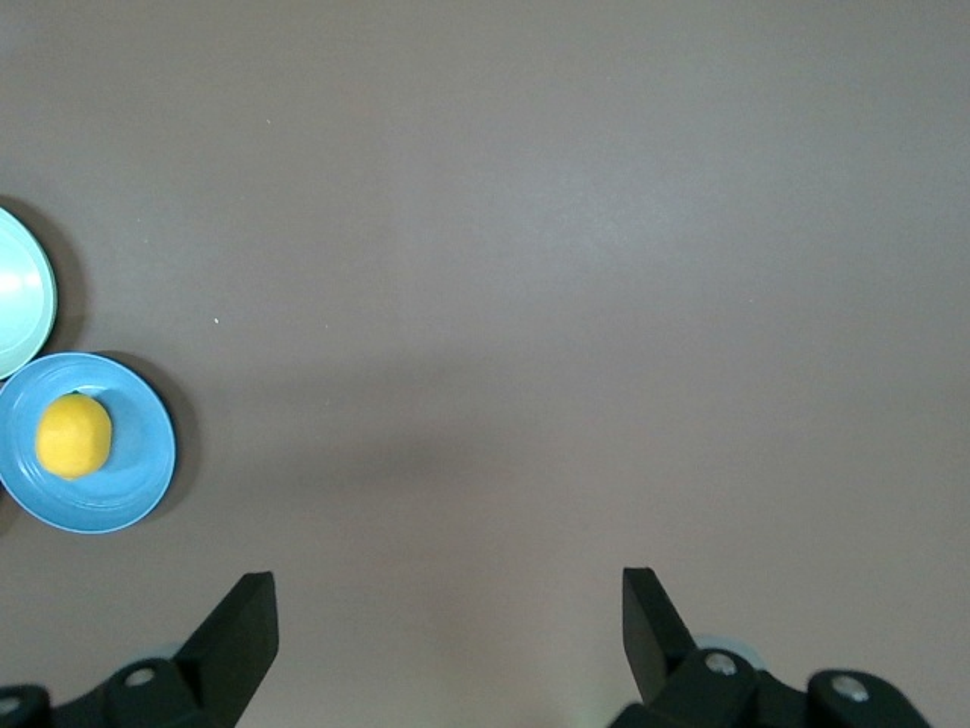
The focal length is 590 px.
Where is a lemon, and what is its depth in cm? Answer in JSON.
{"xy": [76, 423], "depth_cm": 57.8}
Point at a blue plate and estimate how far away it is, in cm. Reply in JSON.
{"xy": [115, 496], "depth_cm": 63.7}
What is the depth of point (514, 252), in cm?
59.6
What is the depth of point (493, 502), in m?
0.64
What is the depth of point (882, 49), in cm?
55.7
